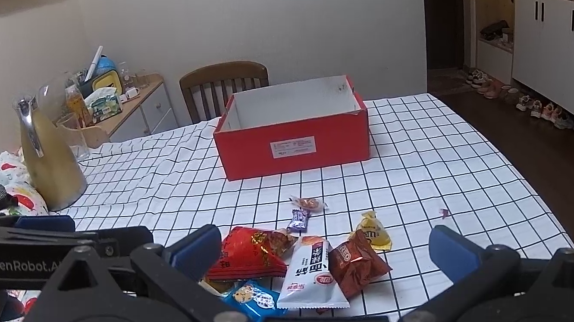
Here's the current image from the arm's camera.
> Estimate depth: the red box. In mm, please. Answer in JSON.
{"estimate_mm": 549}
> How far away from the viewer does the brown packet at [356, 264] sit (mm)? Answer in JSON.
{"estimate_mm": 333}
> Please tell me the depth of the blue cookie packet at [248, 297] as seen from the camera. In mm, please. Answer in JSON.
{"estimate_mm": 327}
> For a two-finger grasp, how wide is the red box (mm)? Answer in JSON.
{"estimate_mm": 274}
